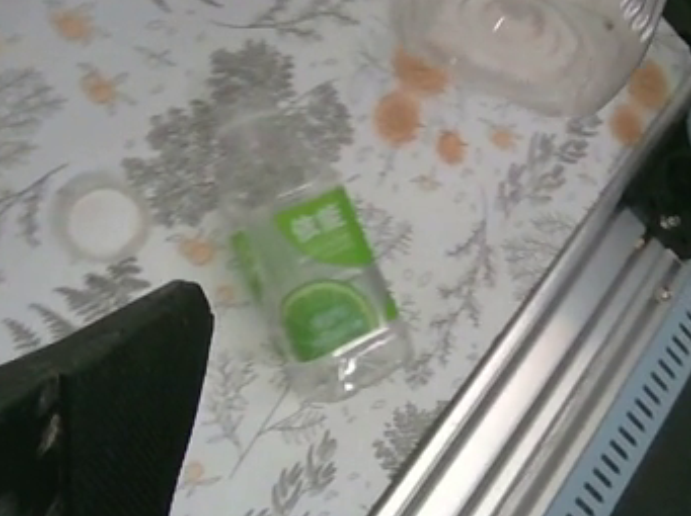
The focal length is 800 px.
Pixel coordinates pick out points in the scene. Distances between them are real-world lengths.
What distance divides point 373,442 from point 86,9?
0.908 feet

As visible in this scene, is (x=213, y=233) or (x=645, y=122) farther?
(x=645, y=122)

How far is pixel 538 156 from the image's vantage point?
0.507m

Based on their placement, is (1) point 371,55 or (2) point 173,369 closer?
(2) point 173,369

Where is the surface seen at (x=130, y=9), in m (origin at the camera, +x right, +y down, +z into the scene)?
(-0.113, -0.132, 0.428)

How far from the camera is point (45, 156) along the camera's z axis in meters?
0.407

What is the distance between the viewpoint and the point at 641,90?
0.544 m

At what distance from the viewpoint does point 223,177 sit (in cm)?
43.5

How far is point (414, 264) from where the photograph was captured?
0.468m

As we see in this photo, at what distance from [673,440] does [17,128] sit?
439mm

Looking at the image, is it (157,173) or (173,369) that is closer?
(173,369)

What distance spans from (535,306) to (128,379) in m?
0.403

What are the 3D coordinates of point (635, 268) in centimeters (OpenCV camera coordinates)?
(19.8, 0.7, 52.5)

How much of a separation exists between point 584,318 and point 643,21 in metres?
0.375

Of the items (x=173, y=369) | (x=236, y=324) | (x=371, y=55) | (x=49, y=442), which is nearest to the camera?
(x=49, y=442)

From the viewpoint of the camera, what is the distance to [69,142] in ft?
1.349

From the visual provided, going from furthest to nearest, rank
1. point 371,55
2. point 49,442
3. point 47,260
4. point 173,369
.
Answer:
point 371,55 → point 47,260 → point 173,369 → point 49,442

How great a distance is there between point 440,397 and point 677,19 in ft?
0.943

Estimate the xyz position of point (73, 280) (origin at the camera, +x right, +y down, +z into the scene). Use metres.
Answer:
(-0.130, 0.010, 0.405)

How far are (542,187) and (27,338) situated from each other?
308 millimetres

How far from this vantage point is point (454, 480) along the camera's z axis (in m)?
0.463

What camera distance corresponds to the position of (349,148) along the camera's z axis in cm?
46.2

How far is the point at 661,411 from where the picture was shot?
518mm
